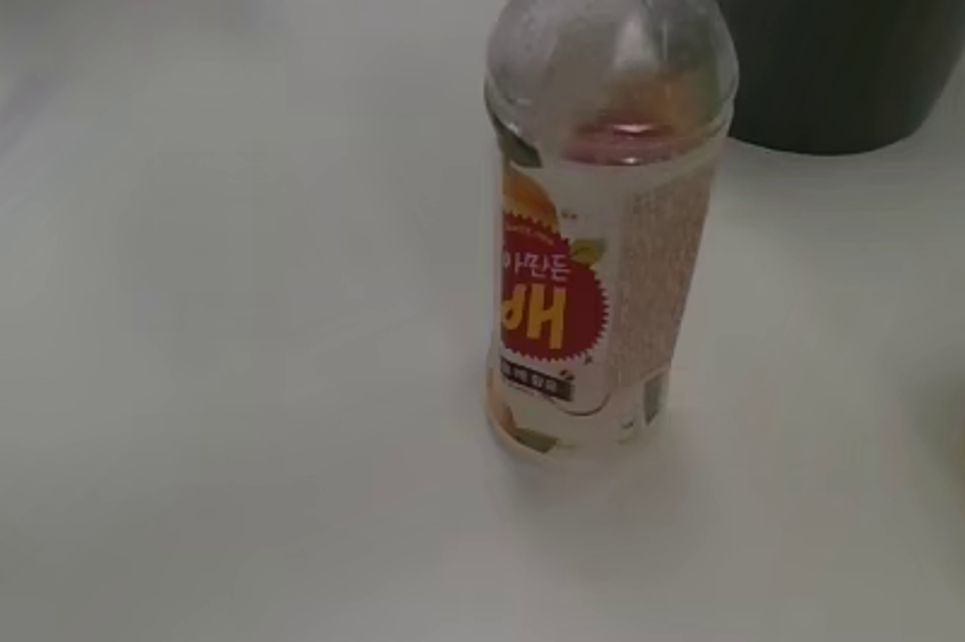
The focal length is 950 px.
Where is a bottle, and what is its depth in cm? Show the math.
Position in the image: (600, 145)
Edges: (492, 121), (727, 121)
Size in the image = 727 - 492 = 235 px
True size ~ 6.2 cm
Distance = focal length * true size / size in the image = 950 * 6.2 / 235 = 25.1 cm
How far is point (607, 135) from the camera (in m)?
0.236
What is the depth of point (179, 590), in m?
0.304
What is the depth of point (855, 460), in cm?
36.2
